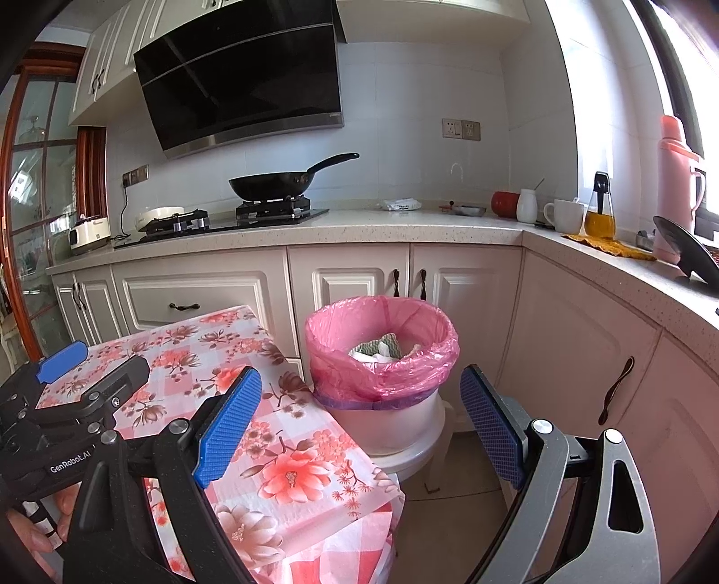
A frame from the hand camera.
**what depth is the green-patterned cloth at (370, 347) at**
20.9 inches

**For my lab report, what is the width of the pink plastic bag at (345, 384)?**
8.3 inches

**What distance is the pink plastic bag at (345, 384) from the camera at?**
14.0 inches

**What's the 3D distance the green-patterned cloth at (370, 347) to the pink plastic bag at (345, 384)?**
7.0 inches

